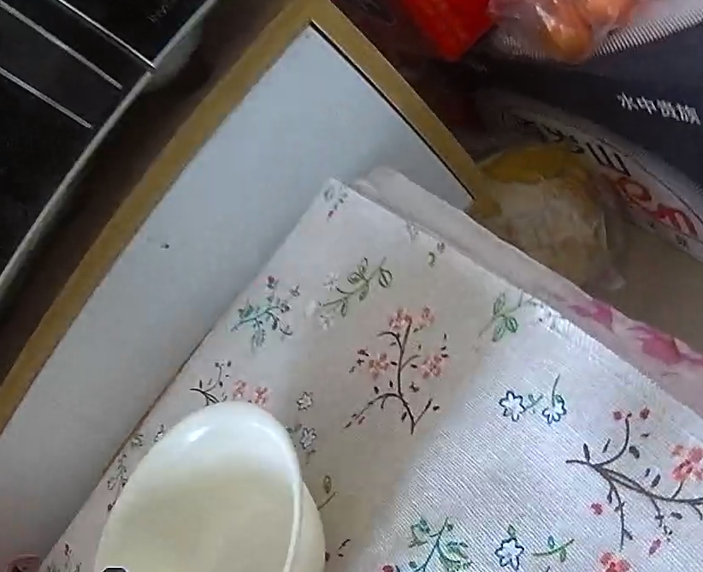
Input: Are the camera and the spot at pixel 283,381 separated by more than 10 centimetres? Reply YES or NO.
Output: YES.
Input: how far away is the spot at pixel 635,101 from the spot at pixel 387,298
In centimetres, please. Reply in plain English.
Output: The Euclidean distance from the spot at pixel 387,298 to the spot at pixel 635,101 measures 25.3 centimetres.
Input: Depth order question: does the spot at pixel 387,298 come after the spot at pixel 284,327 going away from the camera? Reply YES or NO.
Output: NO.
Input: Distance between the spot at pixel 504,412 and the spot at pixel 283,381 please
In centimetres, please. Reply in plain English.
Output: The distance of the spot at pixel 504,412 from the spot at pixel 283,381 is about 12.0 centimetres.
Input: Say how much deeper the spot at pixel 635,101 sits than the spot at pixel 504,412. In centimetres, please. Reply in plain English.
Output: The depth of the spot at pixel 635,101 exceeds that of the spot at pixel 504,412 by 19.0 centimetres.
